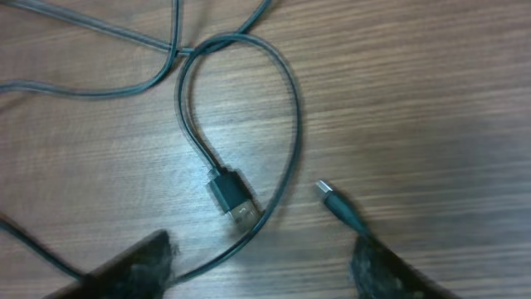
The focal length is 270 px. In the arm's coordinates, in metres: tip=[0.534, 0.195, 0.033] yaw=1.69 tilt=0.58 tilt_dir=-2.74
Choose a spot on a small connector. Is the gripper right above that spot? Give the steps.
Small connector: pixel (231, 191)
Where the gripper would land: (278, 226)
Error right in the picture ≈ -0.022 m
Error up in the picture ≈ 0.017 m
Picture right, in the arm's axes = (cos(yaw), sin(yaw)) = (cos(1.69), sin(1.69)) = (-0.119, 0.993)
Picture up, in the arm's axes = (-sin(yaw), cos(yaw)) = (-0.993, -0.119)
Move = error right × picture right + error up × picture up = -0.022 × (-0.119, 0.993) + 0.017 × (-0.993, -0.119) = (-0.014, -0.024) m
Goal = tip + move = (0.534, 0.195) + (-0.014, -0.024) = (0.520, 0.171) m
Length of the move = √((-0.014)² + (-0.024)²) = 0.028 m
Lined up (within 0.02 m)? 0.028 ≥ 0.02, so no
